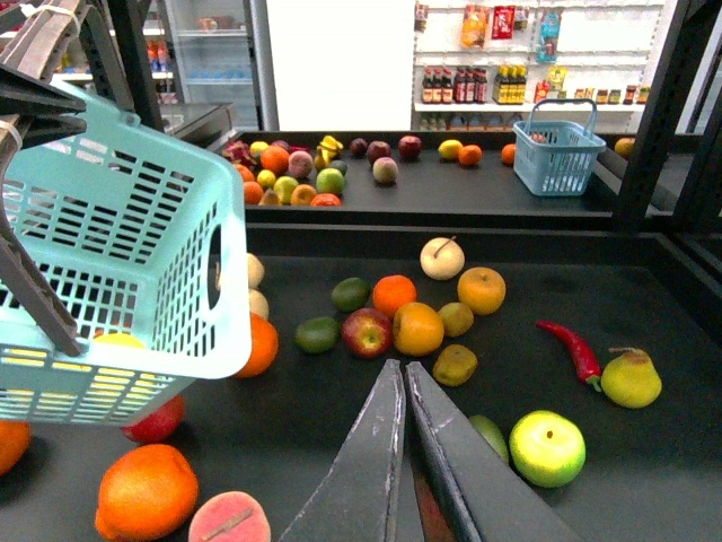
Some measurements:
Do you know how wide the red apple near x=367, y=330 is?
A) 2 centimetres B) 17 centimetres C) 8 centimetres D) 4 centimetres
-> C
